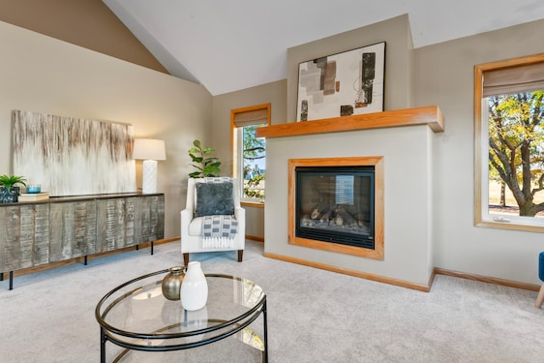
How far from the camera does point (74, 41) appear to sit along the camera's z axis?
3.79 m

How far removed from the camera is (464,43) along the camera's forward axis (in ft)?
9.08

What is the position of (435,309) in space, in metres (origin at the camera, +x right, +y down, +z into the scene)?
(1.28, 1.00, 2.17)

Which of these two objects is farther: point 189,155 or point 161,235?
point 189,155

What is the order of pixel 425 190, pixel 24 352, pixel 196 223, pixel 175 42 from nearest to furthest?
pixel 24 352, pixel 425 190, pixel 196 223, pixel 175 42

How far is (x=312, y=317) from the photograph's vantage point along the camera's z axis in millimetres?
2082

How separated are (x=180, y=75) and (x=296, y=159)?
9.33 feet

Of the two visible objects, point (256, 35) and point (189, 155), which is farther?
point (189, 155)

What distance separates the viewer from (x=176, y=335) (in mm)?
1229

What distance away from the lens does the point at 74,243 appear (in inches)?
120

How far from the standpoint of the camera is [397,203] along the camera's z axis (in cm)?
265

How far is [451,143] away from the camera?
9.42ft

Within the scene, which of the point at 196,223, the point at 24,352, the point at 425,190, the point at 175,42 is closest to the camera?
the point at 24,352

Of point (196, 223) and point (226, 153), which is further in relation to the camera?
point (226, 153)

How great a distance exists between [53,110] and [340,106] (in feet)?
10.7

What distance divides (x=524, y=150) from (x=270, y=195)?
2.67 meters

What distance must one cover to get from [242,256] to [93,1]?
13.3ft

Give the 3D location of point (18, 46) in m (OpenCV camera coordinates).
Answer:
(-2.65, -1.42, 3.08)

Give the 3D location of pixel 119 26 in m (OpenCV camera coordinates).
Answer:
(-2.24, -2.29, 4.24)

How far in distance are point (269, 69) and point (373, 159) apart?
2.15m

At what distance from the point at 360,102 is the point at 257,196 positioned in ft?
7.49

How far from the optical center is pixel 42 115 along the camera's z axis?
3232 millimetres

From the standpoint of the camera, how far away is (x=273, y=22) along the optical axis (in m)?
3.33
